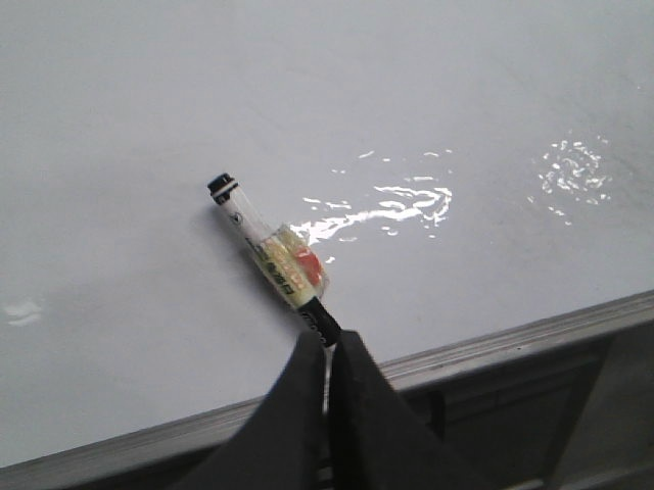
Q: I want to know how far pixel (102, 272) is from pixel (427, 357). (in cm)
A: 19.1 cm.
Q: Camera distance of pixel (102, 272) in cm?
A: 27.3 cm.
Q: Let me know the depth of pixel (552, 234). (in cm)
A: 31.2 cm.
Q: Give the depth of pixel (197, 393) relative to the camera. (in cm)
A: 28.2 cm.
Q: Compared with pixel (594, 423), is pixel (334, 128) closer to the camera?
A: Yes.
